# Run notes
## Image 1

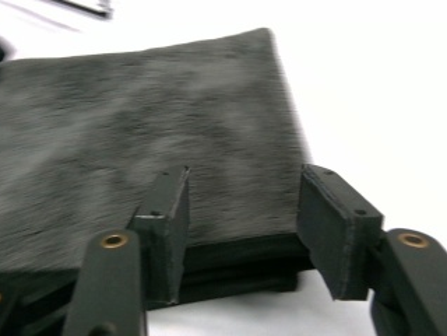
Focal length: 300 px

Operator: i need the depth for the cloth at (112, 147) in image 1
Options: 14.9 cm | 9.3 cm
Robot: 14.9 cm
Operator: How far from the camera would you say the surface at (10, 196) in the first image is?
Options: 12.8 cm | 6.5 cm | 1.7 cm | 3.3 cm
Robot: 12.8 cm
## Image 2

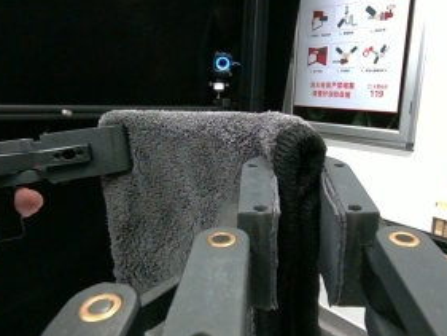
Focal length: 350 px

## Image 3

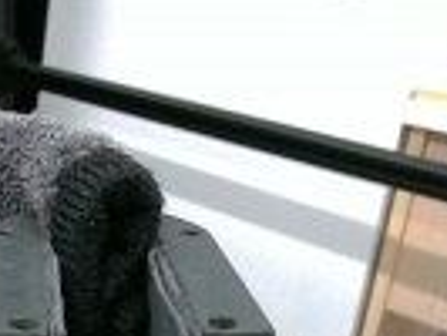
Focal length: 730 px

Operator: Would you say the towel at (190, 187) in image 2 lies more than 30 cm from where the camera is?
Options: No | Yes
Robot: No
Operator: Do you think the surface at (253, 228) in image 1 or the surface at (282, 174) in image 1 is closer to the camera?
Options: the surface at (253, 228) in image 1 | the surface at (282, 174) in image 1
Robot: the surface at (253, 228) in image 1
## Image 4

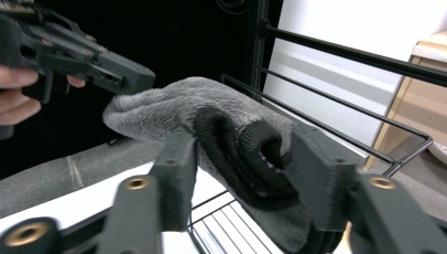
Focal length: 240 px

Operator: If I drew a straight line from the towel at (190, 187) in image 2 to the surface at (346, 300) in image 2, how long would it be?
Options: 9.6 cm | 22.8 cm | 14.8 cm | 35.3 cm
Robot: 9.6 cm
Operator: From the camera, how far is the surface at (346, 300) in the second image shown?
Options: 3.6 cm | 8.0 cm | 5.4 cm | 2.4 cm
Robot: 8.0 cm
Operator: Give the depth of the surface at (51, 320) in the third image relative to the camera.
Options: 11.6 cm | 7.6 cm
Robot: 7.6 cm
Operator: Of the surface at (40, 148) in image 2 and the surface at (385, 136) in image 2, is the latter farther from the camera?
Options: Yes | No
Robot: Yes
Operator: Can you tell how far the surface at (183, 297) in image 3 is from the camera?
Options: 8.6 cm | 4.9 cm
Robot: 8.6 cm
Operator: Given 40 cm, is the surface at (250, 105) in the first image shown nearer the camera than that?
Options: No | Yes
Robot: Yes
